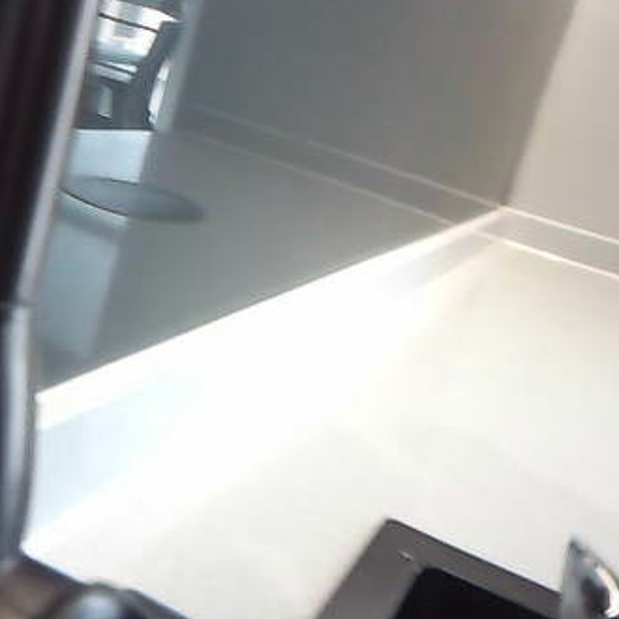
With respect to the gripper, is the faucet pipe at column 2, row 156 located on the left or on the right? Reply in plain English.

The side of the gripper that the faucet pipe at column 2, row 156 is on is the left.

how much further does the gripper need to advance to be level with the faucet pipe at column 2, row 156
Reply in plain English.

The approach-axis offset between the TCP and the faucet pipe at column 2, row 156 is 0.070 metres.

